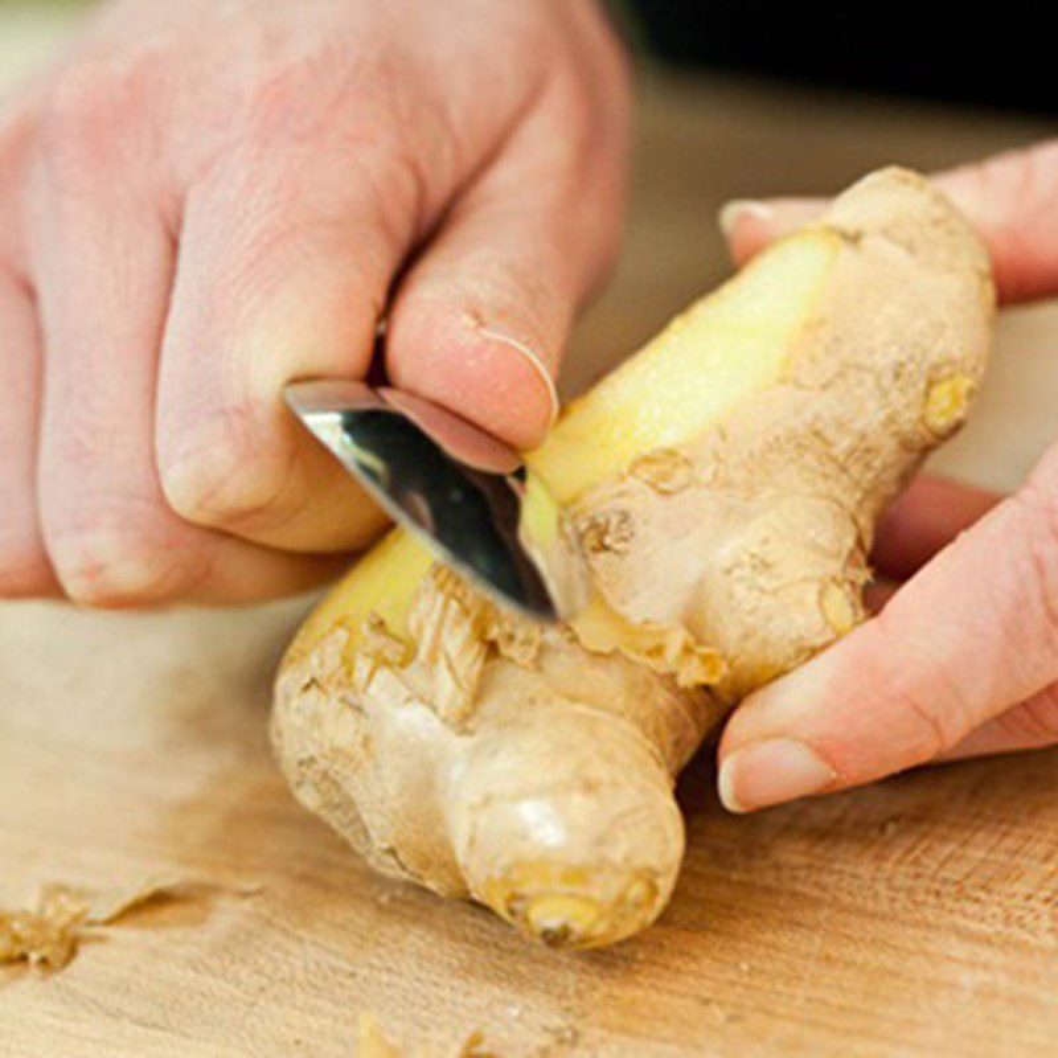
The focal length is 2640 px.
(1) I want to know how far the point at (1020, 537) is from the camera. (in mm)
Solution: Roughly 338mm.
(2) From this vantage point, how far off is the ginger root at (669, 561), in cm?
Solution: That's 34.8cm.
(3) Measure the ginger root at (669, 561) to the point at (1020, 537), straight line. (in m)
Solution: I get 0.046m.
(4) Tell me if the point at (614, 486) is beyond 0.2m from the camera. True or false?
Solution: True.
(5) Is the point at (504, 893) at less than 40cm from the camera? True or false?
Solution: True.
